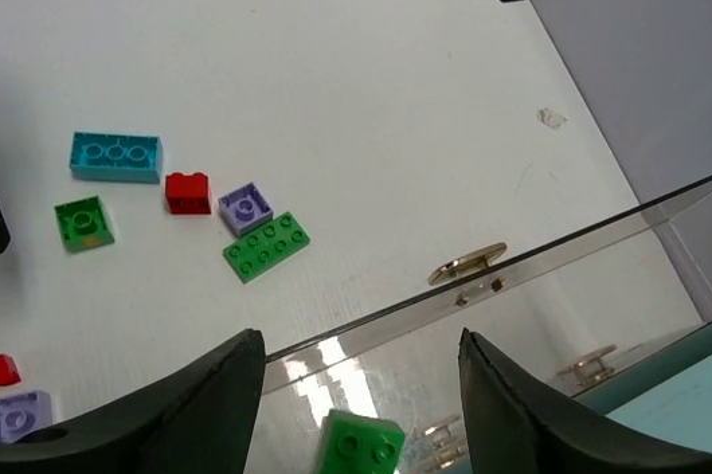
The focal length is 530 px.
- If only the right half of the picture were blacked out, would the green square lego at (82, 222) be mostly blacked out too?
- no
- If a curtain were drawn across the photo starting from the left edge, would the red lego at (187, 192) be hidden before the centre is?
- yes
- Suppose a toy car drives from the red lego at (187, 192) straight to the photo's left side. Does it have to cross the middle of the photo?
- no
